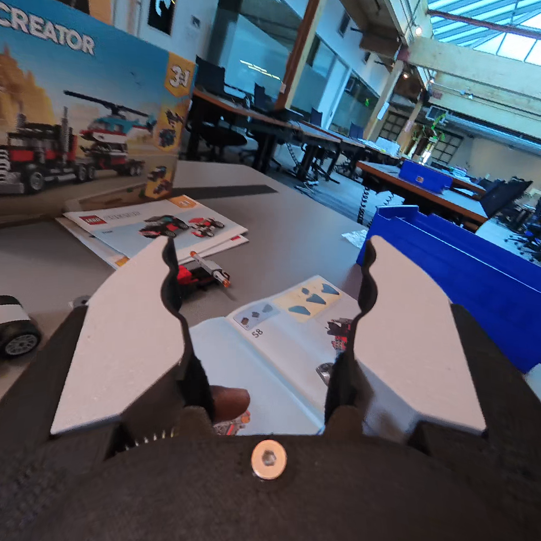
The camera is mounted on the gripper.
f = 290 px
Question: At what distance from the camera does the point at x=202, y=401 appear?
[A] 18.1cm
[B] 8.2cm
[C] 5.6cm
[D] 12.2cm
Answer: A

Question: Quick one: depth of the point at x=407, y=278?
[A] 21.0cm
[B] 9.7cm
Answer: B

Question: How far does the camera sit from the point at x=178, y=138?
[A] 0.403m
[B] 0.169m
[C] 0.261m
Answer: A

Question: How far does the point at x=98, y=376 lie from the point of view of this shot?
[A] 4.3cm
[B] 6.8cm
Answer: B

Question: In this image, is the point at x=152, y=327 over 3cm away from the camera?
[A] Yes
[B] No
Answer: A

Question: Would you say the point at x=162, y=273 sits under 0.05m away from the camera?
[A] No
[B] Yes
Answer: A

